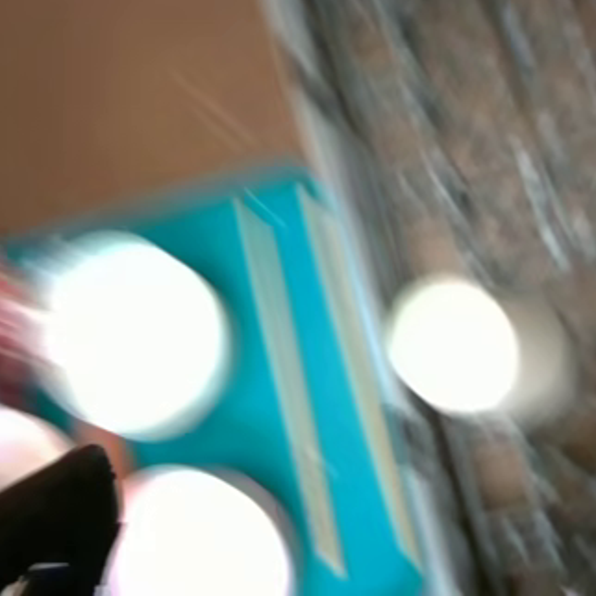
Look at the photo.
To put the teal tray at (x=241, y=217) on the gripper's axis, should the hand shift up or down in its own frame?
In the gripper's own frame, pointing straight at the teal tray at (x=241, y=217) requires the gripper to move down.
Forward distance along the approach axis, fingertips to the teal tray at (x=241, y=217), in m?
The forward offset of the teal tray at (x=241, y=217) from the gripper's fingertips along the tool axis is 0.308 m.
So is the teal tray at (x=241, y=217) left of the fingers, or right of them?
In the photo, the teal tray at (x=241, y=217) is found to the left of the gripper.
